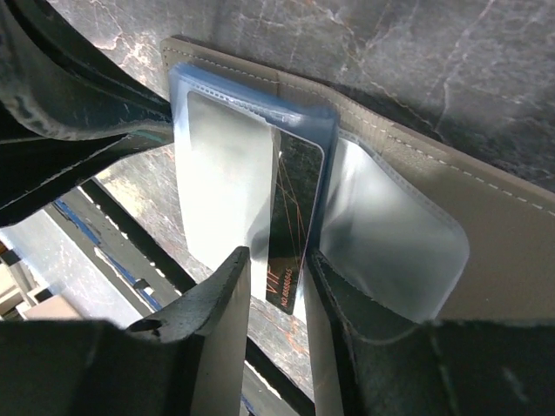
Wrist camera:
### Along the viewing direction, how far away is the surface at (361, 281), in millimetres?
About 135 mm.

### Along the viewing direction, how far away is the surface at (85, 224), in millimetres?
About 340 mm.

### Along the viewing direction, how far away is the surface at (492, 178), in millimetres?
About 95 mm.

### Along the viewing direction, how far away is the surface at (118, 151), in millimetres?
About 145 mm.

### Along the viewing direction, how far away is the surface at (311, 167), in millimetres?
About 120 mm.

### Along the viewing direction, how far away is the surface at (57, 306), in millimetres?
About 624 mm.

